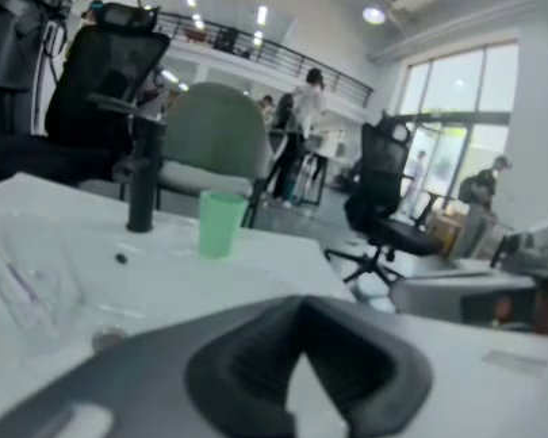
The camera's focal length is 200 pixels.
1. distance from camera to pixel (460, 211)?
Close to 270.7 cm.
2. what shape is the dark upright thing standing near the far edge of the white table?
a tall, narrow cylinder
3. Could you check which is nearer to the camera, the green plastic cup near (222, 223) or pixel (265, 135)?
The closer one is the green plastic cup near (222, 223).
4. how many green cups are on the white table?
there's just one green cup on the table.
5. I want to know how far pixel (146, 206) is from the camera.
31.2 cm from the camera.
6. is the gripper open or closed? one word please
closed
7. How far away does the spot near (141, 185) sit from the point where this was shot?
Estimated at 29.3 cm.
